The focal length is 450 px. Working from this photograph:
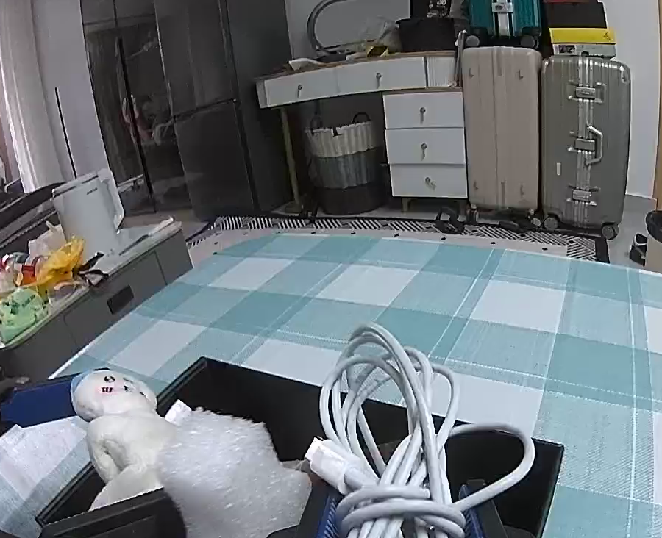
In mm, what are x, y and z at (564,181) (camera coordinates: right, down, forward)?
(882, -389, 1587)

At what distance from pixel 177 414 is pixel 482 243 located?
62.64 inches

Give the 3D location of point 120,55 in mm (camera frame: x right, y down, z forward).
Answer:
(-1357, -1440, 2446)

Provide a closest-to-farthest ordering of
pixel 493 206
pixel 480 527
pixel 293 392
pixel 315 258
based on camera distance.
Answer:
pixel 480 527, pixel 293 392, pixel 315 258, pixel 493 206

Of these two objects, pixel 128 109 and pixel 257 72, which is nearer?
pixel 257 72

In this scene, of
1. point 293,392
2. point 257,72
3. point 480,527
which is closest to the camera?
point 480,527

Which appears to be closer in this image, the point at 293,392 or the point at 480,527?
the point at 480,527

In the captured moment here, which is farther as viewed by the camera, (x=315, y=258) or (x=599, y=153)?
(x=599, y=153)

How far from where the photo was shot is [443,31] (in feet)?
5.480

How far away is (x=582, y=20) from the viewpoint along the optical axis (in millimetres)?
1393

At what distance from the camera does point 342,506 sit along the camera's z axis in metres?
0.093

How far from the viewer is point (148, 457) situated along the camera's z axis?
120 millimetres

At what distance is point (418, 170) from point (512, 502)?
6.159 feet

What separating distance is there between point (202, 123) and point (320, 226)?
36.51 inches

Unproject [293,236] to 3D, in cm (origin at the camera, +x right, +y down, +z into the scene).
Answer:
(-5.1, -4.5, 61.3)

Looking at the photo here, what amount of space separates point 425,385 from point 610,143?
5.671ft

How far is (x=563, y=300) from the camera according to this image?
359 mm

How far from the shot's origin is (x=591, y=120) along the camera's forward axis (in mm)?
1434

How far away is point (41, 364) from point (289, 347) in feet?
2.387

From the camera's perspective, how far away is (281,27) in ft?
7.517

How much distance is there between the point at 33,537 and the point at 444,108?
1.864 meters

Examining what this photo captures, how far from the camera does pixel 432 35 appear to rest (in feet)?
5.527

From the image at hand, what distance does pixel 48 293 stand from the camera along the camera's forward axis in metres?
0.857
